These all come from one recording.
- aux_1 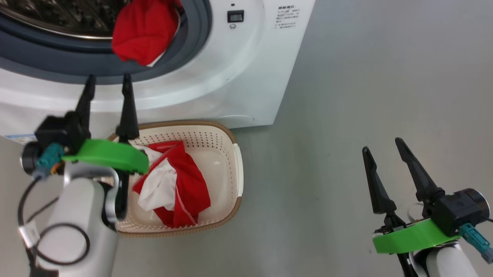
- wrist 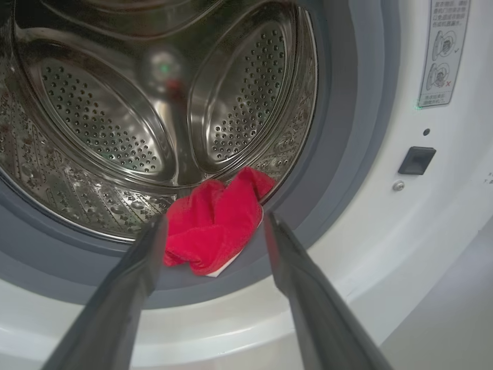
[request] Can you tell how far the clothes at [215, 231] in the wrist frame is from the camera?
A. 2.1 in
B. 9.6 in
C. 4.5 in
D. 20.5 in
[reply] B.
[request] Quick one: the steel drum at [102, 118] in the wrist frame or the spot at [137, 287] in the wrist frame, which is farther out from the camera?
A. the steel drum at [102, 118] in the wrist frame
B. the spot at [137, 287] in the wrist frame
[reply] A.
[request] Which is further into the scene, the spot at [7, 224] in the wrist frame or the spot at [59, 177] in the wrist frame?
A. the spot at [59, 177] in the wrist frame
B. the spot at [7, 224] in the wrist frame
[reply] A.
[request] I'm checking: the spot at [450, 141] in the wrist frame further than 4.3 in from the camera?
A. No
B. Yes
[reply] B.
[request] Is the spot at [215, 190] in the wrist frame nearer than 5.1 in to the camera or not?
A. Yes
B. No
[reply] B.
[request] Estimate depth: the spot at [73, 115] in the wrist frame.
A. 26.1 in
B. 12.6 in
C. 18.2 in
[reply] C.
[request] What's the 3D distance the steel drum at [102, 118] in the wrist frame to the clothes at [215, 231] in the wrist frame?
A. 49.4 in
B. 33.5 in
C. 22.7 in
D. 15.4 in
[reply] D.
